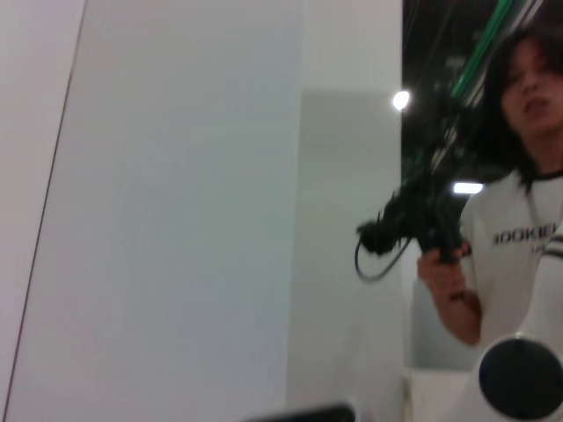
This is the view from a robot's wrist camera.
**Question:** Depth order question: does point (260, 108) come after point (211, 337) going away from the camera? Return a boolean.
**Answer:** true

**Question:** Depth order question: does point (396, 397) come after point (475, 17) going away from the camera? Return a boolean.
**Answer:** false

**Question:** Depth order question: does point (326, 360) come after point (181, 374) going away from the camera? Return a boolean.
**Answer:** true

